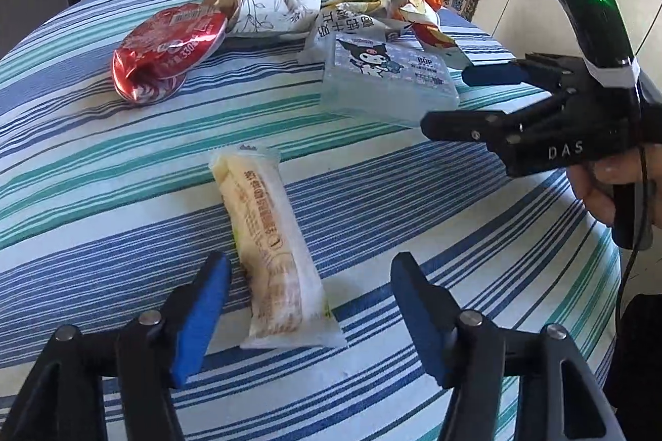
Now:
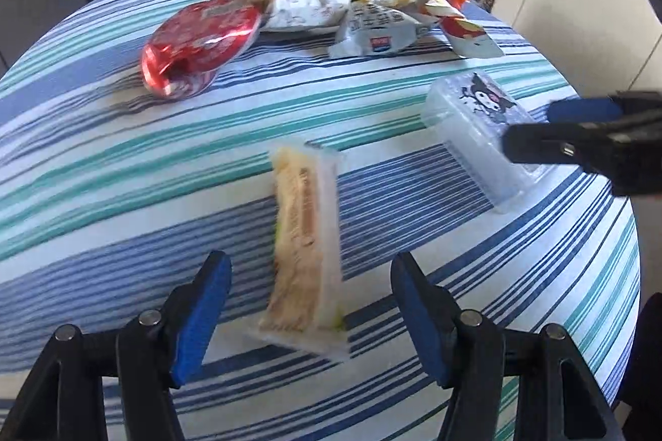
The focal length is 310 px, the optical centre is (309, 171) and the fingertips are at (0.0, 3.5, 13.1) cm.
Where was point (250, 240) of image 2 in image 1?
[207, 245]
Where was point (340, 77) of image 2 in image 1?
[308, 83]
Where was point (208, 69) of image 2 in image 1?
[173, 74]
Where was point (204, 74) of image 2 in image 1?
[170, 78]
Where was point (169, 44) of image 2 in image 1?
[136, 49]
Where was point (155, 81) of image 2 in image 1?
[122, 85]
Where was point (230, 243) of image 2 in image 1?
[190, 246]
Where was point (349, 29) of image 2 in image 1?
[318, 35]
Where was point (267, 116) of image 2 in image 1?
[233, 120]
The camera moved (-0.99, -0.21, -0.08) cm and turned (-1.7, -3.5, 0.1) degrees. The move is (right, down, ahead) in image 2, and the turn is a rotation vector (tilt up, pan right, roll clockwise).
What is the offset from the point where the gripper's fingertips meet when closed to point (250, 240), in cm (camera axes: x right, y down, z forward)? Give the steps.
Same point in image 1: (207, 245)
Lens distortion: too large to triangulate
Depth: about 13.6 cm
Right of the camera: about -2.7 cm
Down from the camera: about 3.2 cm
From the fingertips = (right, down, depth) - fingertips = (-2.7, 3.2, 13.6) - (0.0, 3.5, 13.1) = (-2.7, -0.3, 0.5) cm
Between the fingers? maybe
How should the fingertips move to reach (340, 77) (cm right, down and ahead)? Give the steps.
Same point in image 1: (308, 83)
Lens distortion: too large to triangulate
Depth: about 21.0 cm
Right of the camera: about 2.2 cm
Down from the camera: about -6.6 cm
From the fingertips = (right, down, depth) - fingertips = (2.2, -6.6, 21.0) - (0.0, 3.5, 13.1) = (2.2, -10.1, 7.9) cm
Between the fingers? no
